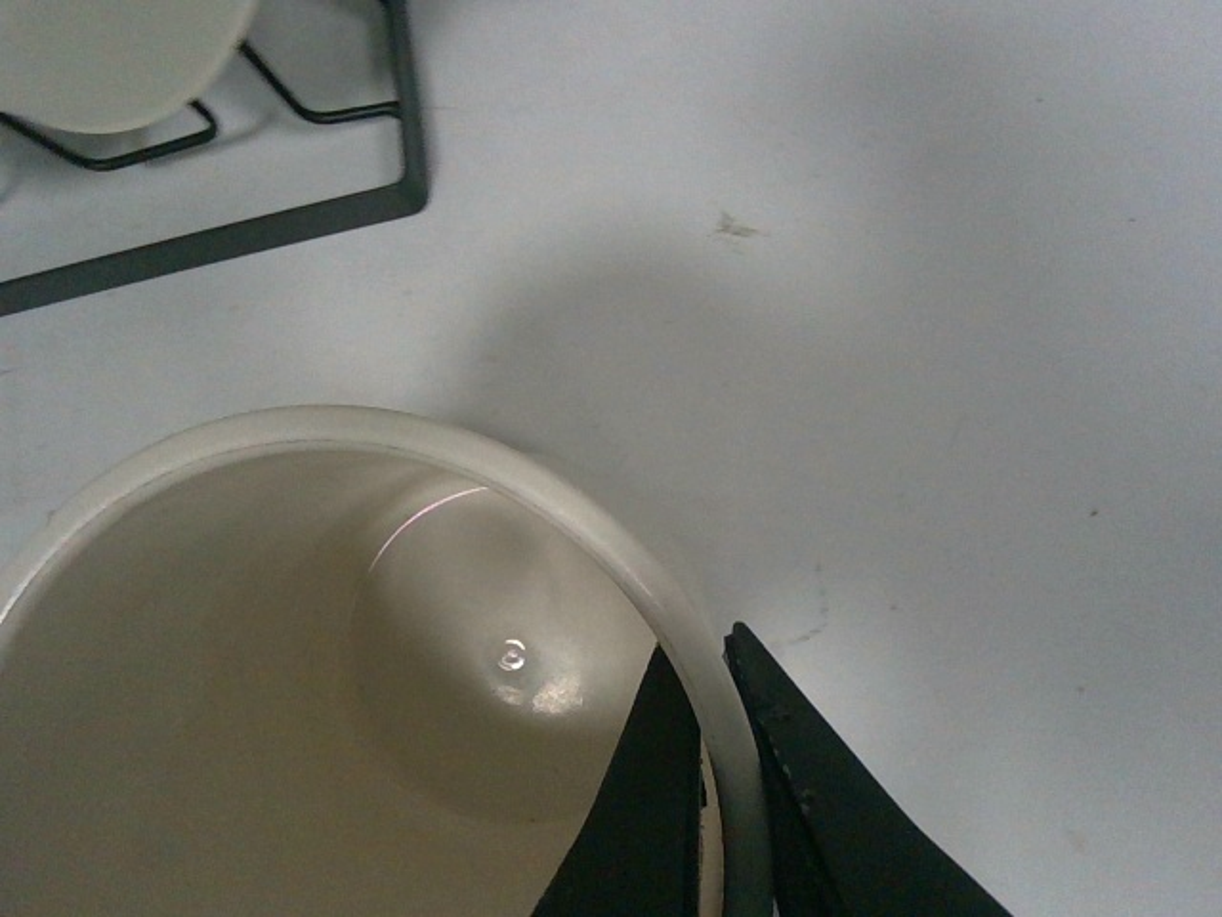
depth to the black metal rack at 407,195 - 197 mm
